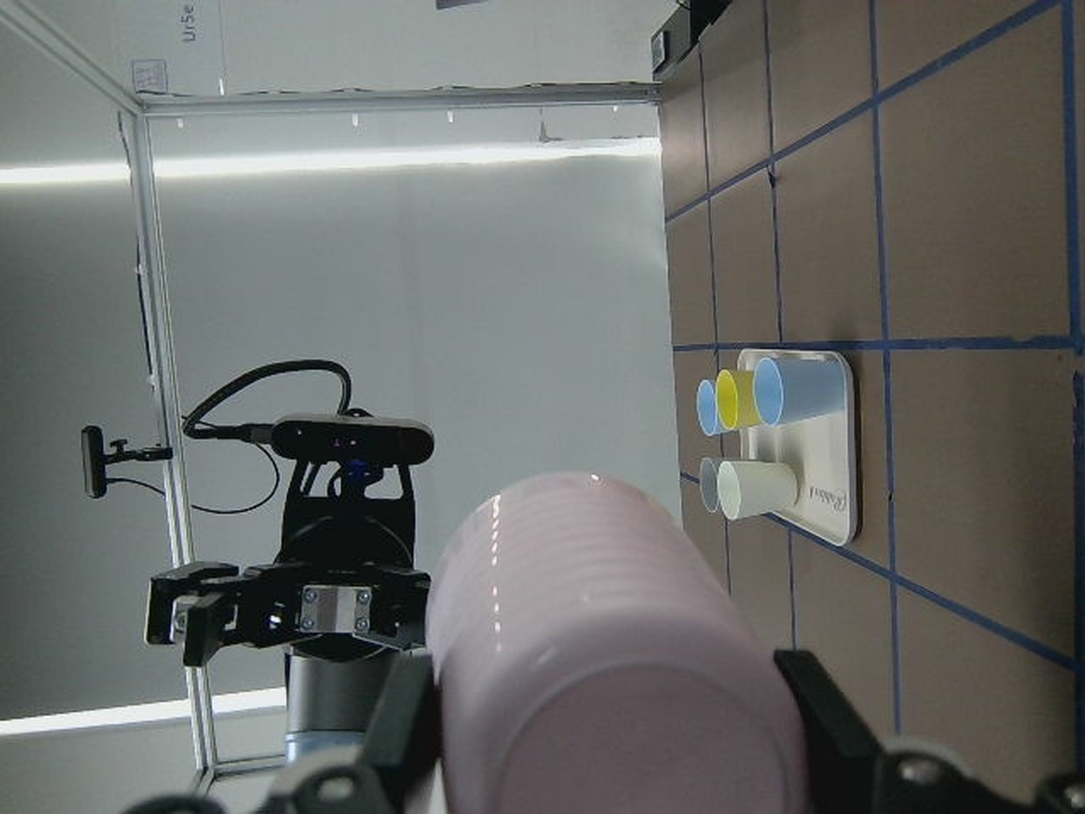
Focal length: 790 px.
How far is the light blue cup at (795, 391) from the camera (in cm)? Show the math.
True size ≈ 9.4 cm
Endpoints: (755, 391), (845, 391)
Size in pixels = 845 - 755 = 90 px
Depth = focal length · true size / size in pixels = 790 · 9.4 / 90 = 82.5 cm
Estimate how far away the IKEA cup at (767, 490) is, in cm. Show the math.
True size ≈ 10.0 cm
Endpoints: (717, 490), (797, 490)
Size in pixels = 797 - 717 = 80 px
Depth = focal length · true size / size in pixels = 790 · 10.0 / 80 = 98.8 cm
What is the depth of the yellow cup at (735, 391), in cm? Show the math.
True size ≈ 7.2 cm
Endpoints: (732, 370), (742, 427)
Size in pixels = √((742 - 732)² + (427 - 370)²) = 58 px
Depth = focal length · true size / size in pixels = 790 · 7.2 / 58 = 98.1 cm
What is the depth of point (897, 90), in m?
0.731
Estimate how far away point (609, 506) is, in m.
0.162
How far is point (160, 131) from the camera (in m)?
1.396
